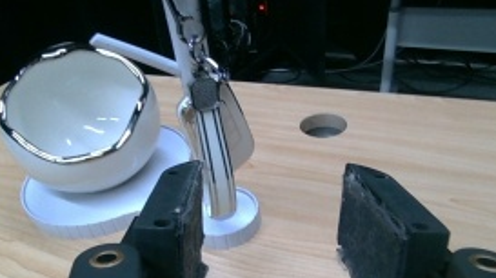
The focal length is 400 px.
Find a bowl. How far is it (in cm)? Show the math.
Location: (77, 102)
Edge pixels: (27, 65), (135, 173)
Span in pixels = √((135 − 27)² + (173 − 65)²) = 153 px
Actual span ≈ 13.1 cm
Distance from the camera = focal length × actual span / span in pixels = 400 × 13.1 / 153 = 34.2 cm
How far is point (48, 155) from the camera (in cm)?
30.6
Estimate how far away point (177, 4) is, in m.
0.20
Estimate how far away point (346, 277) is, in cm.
26.9
